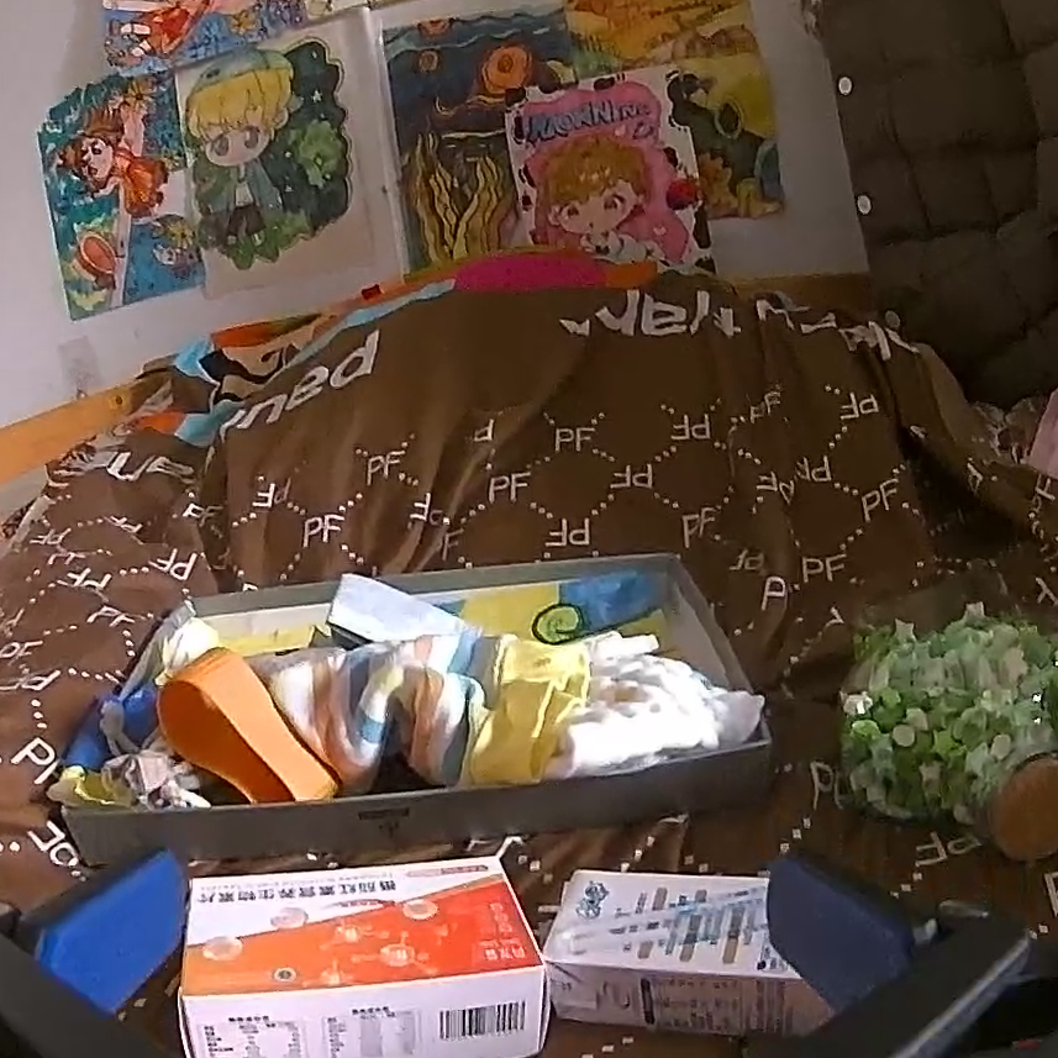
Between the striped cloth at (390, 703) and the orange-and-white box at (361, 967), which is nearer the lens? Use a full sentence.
Of the two, the orange-and-white box at (361, 967) and the striped cloth at (390, 703), the one nearest the camera is the orange-and-white box.
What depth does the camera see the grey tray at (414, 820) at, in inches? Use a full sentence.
The grey tray at (414, 820) is at a depth of 16.4 inches.
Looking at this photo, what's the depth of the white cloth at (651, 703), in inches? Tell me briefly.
The white cloth at (651, 703) sits 15.9 inches from the camera.
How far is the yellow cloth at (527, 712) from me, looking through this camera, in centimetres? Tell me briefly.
The depth of the yellow cloth at (527, 712) is 41.8 centimetres.
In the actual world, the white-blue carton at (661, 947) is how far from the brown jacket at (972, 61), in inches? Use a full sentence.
The distance of the white-blue carton at (661, 947) from the brown jacket at (972, 61) is about 33.2 inches.
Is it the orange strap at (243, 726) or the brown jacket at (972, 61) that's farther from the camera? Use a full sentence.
For the orange strap at (243, 726) versus the brown jacket at (972, 61), the deeper object is the brown jacket.
